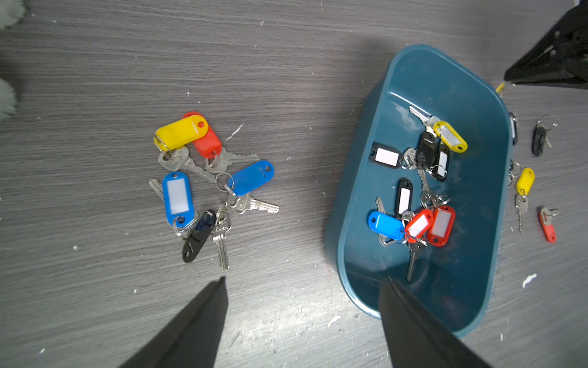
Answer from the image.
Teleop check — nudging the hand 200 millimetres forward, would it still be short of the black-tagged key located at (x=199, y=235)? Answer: No
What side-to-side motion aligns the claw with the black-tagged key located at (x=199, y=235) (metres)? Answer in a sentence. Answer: Lining my fingers up with the black-tagged key located at (x=199, y=235) takes a sideways move of 0.089 metres to the left.
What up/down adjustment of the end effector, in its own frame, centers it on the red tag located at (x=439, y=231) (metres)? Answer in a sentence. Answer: The up/down offset of the red tag located at (x=439, y=231) from the tool axis, in the end effector's frame, is 0.077 metres down.
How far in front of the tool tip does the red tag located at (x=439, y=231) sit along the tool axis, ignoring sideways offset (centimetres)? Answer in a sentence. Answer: Projected onto the approach axis, the distance from the fingertips to the red tag located at (x=439, y=231) comes to 12.9 centimetres.
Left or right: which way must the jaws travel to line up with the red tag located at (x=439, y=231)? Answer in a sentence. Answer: In this image, the red tag located at (x=439, y=231) sits on the gripper's right.
